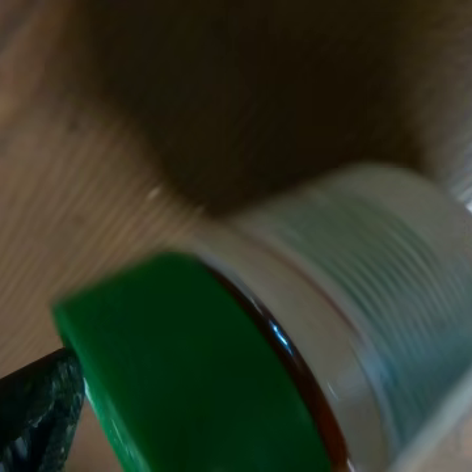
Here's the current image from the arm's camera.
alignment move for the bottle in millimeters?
15 millimeters to the left, then 15 millimeters up
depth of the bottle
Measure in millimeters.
about 84 millimeters
